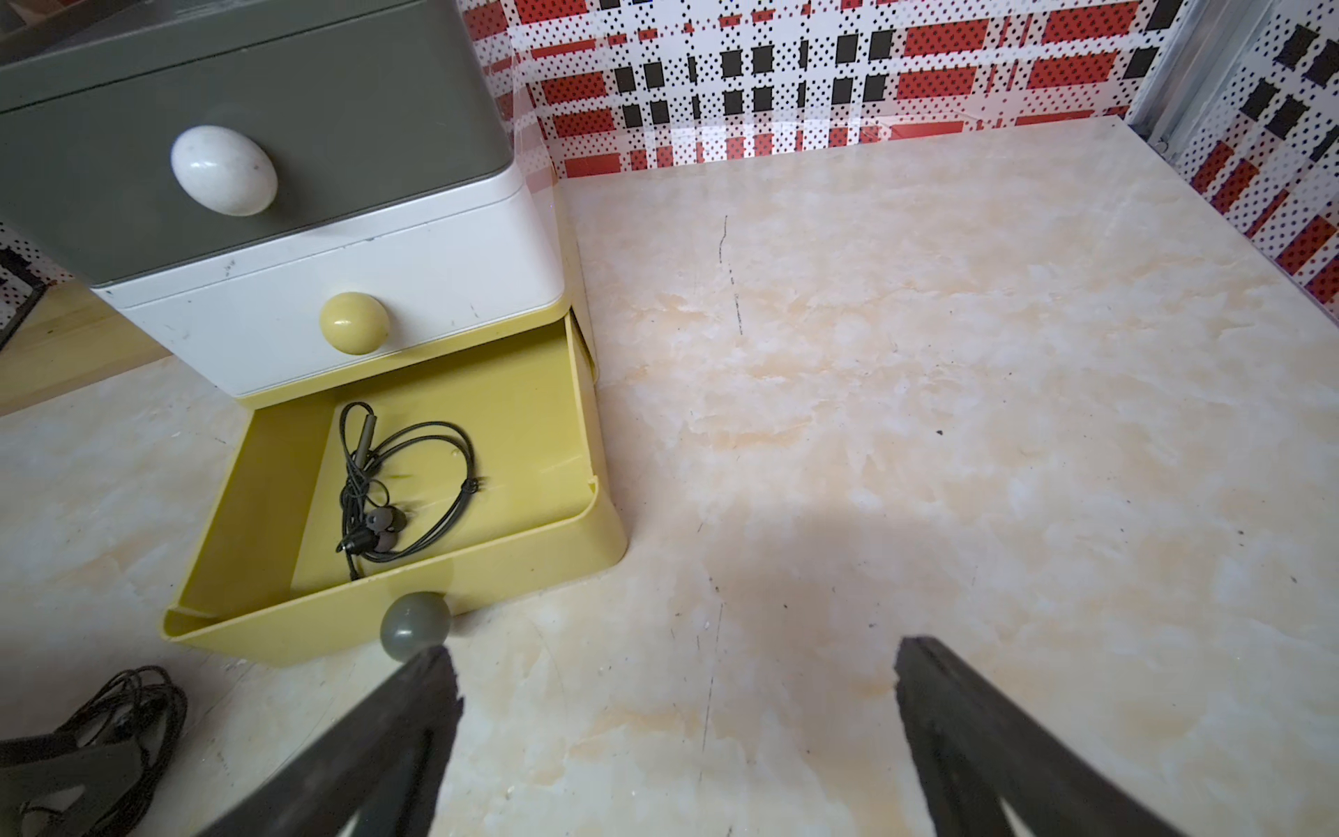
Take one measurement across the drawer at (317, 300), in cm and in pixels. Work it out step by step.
Actual size ≈ 19.6 cm
Opposite edges: (164, 345), (545, 235)
Size in the image = √((545 − 164)² + (345 − 235)²) = 397 px
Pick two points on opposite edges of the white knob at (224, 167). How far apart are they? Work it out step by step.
Actual size ≈ 2.8 cm
Opposite edges: (205, 206), (241, 134)
Size in the image = √((241 − 205)² + (206 − 134)²) = 80 px
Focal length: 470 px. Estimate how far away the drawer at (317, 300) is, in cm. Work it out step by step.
Distance from the camera = focal length × actual size ÷ size in the image = 470 × 19.6 ÷ 397 = 23.2 cm
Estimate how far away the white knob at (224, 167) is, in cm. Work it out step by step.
Distance from the camera = focal length × actual size ÷ size in the image = 470 × 2.8 ÷ 80 = 16.4 cm
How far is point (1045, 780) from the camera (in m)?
0.064
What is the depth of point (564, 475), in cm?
28.7
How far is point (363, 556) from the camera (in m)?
0.267
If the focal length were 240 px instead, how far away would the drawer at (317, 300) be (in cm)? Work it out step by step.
Distance from the camera = focal length × actual size ÷ size in the image = 240 × 19.6 ÷ 397 = 11.8 cm
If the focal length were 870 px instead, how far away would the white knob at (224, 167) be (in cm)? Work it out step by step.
Distance from the camera = focal length × actual size ÷ size in the image = 870 × 2.8 ÷ 80 = 30.4 cm
